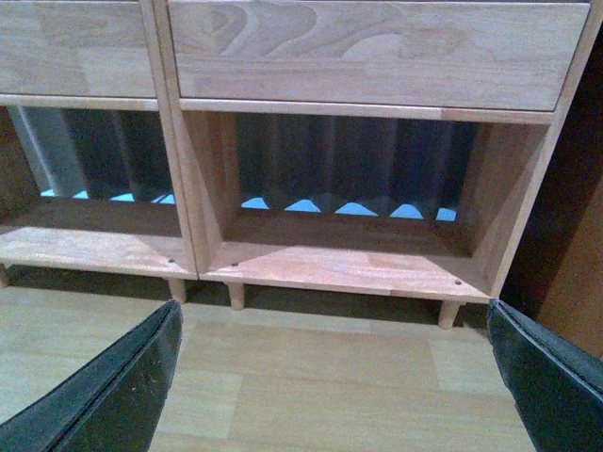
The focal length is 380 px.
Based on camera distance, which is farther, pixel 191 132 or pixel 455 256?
pixel 455 256

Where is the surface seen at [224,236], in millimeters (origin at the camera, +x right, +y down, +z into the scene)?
(-177, 14, 865)

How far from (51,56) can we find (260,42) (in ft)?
1.04

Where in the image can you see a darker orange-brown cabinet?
[579, 265]

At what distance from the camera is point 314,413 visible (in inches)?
25.18

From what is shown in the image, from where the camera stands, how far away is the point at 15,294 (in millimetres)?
839

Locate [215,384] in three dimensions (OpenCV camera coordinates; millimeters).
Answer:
(-158, 282, 683)

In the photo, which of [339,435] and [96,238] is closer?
[339,435]

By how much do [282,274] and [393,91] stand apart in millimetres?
420

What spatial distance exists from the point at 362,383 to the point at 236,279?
0.32 m

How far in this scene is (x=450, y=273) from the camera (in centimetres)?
77.7

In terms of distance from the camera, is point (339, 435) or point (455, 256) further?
point (455, 256)

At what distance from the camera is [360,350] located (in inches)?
29.51

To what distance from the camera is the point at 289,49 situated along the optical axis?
0.51 metres

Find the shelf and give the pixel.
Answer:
[339, 265]

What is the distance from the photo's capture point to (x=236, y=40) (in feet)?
1.68

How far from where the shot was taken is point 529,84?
1.635 feet

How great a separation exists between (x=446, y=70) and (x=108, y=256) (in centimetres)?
75.0

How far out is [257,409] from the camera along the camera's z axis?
2.117 feet
